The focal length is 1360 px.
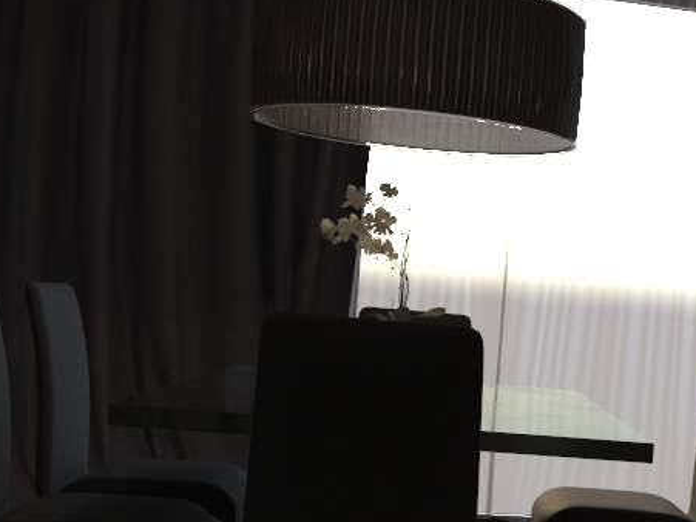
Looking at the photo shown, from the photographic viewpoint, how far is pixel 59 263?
19.4ft

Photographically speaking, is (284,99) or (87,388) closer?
(284,99)

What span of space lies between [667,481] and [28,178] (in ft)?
9.97

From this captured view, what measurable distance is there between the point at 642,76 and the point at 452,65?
11.1 ft

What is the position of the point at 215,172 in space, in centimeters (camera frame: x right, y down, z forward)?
(-53, -36, 595)

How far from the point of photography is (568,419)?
3048 mm

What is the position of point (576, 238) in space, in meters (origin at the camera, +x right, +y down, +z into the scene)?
(1.04, -0.11, 6.19)

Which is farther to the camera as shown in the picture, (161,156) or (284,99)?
(161,156)

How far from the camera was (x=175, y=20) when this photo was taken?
5.91m

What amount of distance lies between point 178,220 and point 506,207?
141 cm

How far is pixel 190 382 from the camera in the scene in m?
3.38

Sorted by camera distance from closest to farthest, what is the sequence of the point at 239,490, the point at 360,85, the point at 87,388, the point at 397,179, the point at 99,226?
the point at 360,85, the point at 239,490, the point at 87,388, the point at 99,226, the point at 397,179

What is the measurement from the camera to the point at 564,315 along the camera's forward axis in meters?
6.15

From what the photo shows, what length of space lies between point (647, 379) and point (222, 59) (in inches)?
91.3

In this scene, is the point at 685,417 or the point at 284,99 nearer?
the point at 284,99

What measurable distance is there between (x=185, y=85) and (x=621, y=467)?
2527 millimetres

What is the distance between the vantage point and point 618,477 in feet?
20.2

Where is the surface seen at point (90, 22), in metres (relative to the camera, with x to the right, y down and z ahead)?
(-1.00, -0.94, 5.86)

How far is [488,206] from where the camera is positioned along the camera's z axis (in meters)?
6.13

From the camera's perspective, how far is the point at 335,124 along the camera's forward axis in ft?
11.5

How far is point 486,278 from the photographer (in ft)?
20.1

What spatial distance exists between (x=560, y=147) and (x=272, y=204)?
264cm

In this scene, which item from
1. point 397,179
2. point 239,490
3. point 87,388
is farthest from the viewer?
point 397,179
